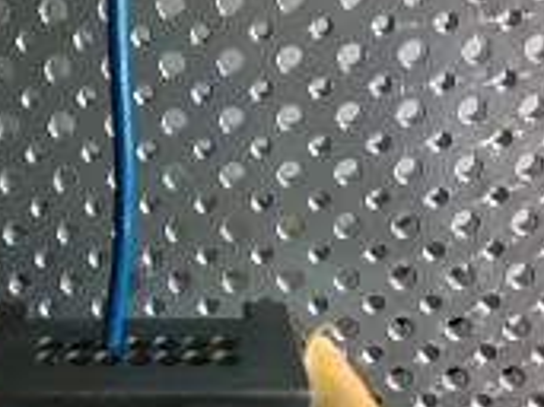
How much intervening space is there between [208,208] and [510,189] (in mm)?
104

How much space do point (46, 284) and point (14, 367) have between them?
23.9 cm

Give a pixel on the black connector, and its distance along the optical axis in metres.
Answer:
(138,383), 0.113 metres

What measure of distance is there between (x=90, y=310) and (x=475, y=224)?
0.142 m

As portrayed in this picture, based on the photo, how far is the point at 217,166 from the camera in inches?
13.39

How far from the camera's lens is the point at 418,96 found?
338mm

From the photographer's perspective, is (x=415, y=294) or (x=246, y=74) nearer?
(x=246, y=74)

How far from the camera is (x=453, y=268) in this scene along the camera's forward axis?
14.05 inches

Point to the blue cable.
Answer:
[128,100]

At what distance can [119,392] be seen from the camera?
0.111 meters

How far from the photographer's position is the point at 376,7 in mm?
328

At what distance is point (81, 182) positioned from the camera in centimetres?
33.8

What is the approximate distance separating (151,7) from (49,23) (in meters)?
0.035

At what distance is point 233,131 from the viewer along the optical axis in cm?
33.7

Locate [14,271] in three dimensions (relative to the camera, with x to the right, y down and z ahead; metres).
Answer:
(-0.095, 0.025, 0.346)

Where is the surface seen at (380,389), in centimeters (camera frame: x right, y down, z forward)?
(4.0, 7.0, 36.9)

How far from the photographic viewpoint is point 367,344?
0.363 meters
